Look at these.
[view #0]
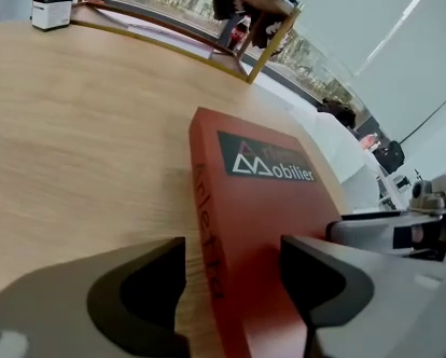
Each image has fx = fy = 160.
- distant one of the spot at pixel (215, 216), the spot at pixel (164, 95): the spot at pixel (164, 95)
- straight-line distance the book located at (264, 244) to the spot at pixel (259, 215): 2.2 centimeters
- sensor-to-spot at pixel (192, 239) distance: 12.6 centimeters
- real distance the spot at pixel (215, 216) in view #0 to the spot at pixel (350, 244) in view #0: 12.5 centimeters
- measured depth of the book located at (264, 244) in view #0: 10.9 centimeters
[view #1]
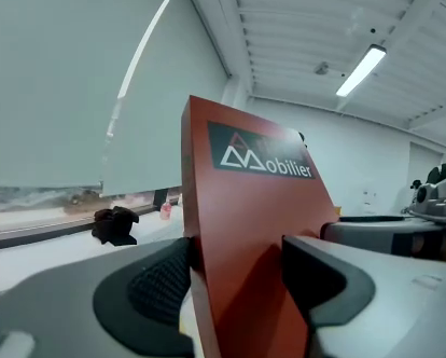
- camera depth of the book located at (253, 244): 9.8 centimeters
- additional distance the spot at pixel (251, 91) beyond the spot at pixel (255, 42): 140.1 centimeters
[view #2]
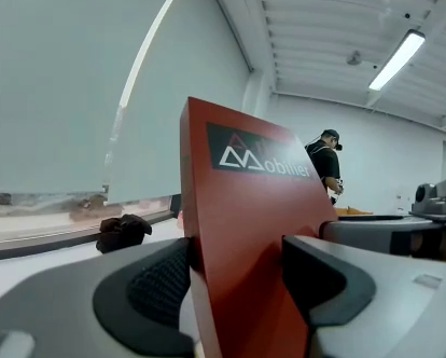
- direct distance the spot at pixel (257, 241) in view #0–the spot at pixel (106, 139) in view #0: 15.6 centimeters
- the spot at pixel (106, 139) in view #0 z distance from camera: 13.3 centimeters
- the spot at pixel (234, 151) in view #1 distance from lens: 11.6 centimeters
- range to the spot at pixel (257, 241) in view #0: 10.8 centimeters
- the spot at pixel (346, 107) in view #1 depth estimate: 284.2 centimeters
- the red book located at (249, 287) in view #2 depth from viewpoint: 8.5 centimeters
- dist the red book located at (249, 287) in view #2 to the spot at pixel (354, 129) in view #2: 386.0 centimeters
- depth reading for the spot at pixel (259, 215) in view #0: 12.2 centimeters
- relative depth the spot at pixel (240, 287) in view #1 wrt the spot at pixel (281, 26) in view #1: -136.4 centimeters
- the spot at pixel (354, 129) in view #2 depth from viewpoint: 265.0 centimeters
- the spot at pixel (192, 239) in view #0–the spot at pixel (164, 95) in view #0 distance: 19.3 centimeters
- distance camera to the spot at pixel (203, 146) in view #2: 11.0 centimeters
